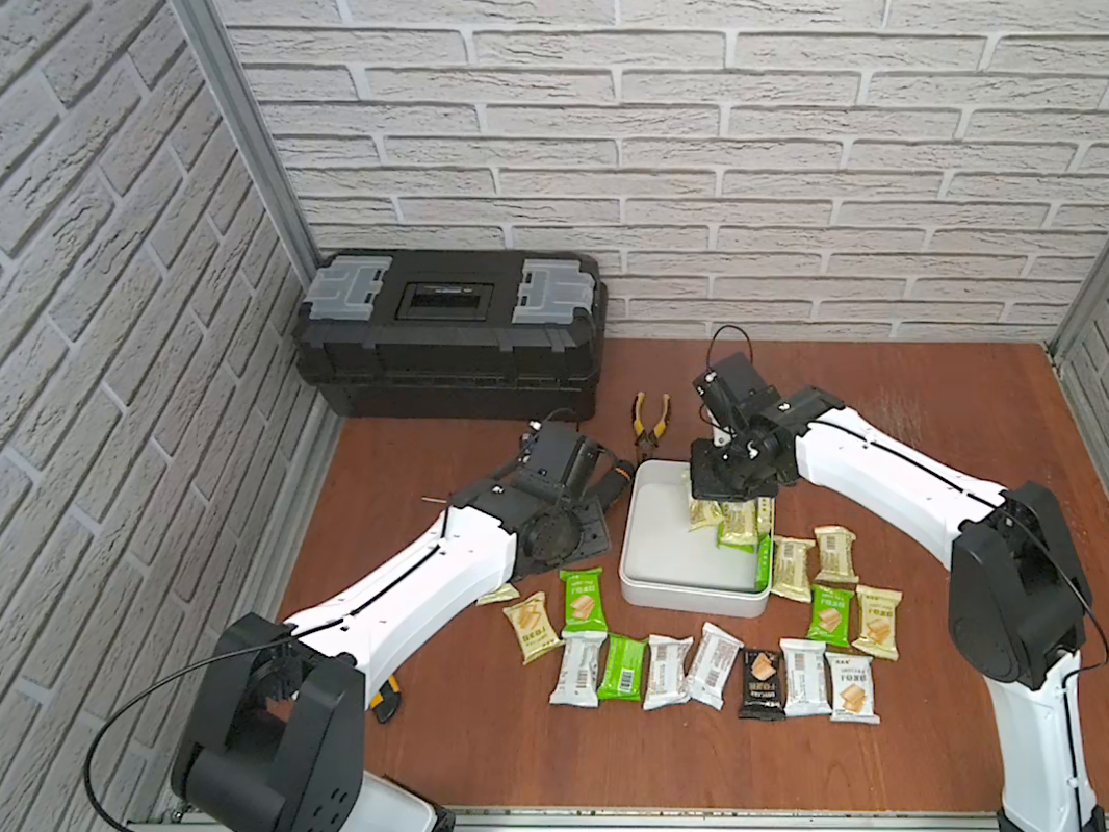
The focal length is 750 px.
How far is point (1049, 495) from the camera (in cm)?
55.7
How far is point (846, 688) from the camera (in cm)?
86.8
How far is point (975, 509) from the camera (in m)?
0.564
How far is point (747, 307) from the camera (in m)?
1.219
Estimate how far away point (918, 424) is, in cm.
113.0
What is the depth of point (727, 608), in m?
0.930
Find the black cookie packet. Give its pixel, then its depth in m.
(763, 673), 0.874 m
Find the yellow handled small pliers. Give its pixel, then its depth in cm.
(645, 447), 109.2 cm
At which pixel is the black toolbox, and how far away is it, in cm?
(485, 335), 100.7 cm
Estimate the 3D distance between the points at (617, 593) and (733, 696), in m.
0.186
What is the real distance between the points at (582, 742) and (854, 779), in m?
0.302
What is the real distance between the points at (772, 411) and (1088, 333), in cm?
77.3
